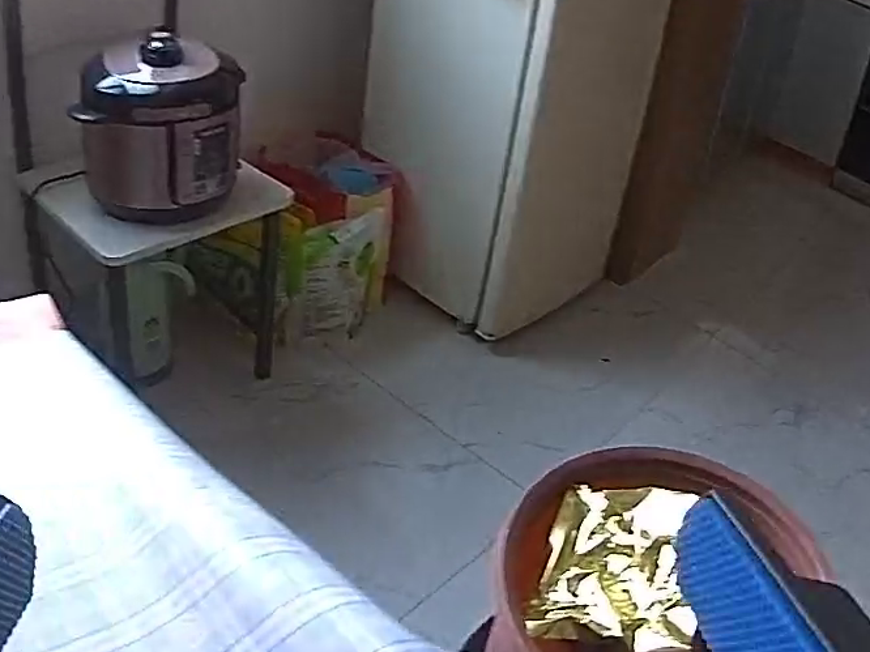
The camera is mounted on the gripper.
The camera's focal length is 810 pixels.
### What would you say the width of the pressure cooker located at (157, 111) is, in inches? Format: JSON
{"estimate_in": 10.5}

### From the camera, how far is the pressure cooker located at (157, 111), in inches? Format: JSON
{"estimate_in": 46.5}

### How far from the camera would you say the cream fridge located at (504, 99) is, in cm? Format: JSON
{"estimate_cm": 152.2}

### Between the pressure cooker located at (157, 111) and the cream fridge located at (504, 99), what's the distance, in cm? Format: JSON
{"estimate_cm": 68.7}

